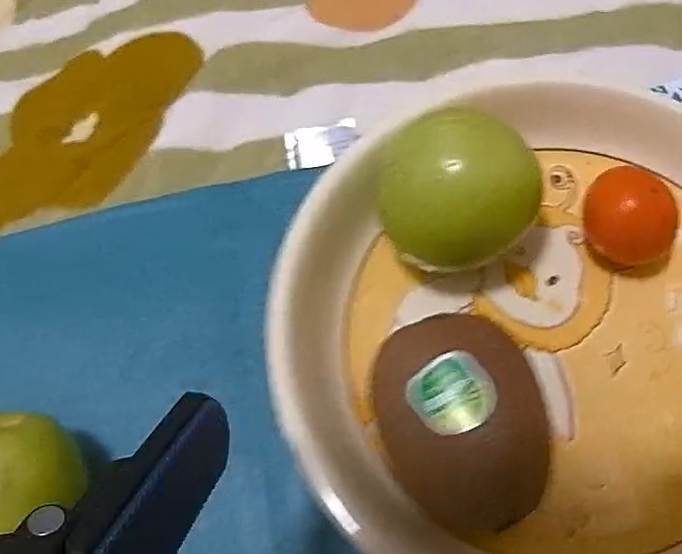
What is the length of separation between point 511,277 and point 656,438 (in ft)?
0.254

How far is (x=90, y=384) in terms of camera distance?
0.212 metres

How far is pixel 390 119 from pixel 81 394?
0.162 m

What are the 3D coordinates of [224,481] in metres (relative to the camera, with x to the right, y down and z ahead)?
(-0.043, 0.070, 0.187)

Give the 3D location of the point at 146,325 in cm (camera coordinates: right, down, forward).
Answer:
(-7.9, 2.0, 22.2)

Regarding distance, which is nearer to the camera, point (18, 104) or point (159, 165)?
point (159, 165)

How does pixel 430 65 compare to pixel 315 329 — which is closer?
pixel 315 329

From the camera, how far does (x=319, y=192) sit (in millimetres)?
193

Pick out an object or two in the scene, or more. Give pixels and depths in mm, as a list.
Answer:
- kiwi [460, 432]: 141 mm
- plate [310, 224]: 189 mm
- green apple [460, 197]: 172 mm

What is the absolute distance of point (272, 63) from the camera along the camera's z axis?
1.812 feet

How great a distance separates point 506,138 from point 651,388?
9.9 centimetres

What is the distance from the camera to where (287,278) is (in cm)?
18.0

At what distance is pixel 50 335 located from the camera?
0.226 meters

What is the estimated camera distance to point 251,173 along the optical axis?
47.9 cm

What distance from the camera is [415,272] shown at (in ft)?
0.675

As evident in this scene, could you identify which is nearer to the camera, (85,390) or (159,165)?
(85,390)

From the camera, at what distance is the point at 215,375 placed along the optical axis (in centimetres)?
20.6

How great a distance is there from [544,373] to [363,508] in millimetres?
78
